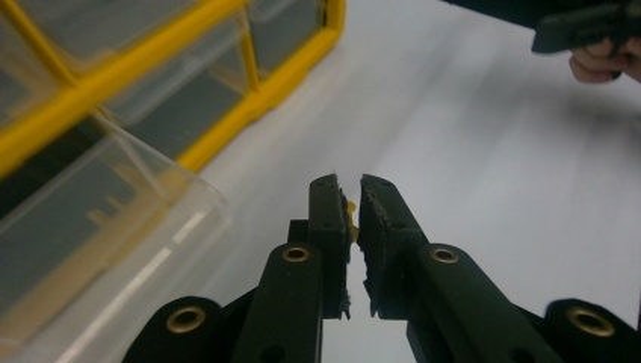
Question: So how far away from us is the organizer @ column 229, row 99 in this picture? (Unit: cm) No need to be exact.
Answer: 28

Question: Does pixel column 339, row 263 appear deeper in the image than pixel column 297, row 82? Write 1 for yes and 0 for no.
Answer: 0

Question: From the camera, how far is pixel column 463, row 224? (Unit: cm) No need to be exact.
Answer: 26

